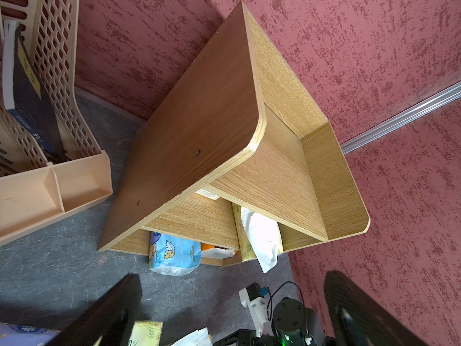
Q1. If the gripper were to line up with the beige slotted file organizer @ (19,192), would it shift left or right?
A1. Left, I think.

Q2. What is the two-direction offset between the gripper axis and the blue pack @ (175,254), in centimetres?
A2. The sideways and vertical offset from the gripper's axis to the blue pack @ (175,254) is 12.5 centimetres to the left and 24.8 centimetres down.

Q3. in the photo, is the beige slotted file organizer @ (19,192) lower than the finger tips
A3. No.

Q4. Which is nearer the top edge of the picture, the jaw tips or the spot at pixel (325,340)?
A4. The jaw tips are closer to the top edge than the spot at pixel (325,340).

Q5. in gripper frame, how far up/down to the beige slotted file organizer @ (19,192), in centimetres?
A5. The up/down move of the end effector in its own frame that lines it up with the beige slotted file organizer @ (19,192) is 7.5 centimetres down.

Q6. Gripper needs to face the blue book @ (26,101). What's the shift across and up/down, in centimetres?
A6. 28.9 centimetres to the left and 4.8 centimetres up, roughly.

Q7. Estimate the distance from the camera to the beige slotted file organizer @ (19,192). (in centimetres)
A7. I'd say 30.1 centimetres.

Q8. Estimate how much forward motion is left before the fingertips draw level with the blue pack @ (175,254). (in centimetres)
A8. 23.5 centimetres from the fingertips.

